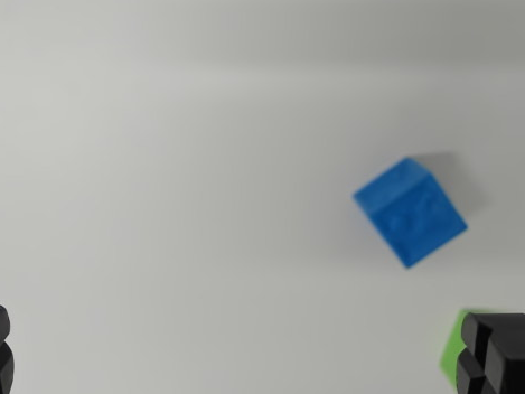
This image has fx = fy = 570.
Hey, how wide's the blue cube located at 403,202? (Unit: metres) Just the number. 0.053
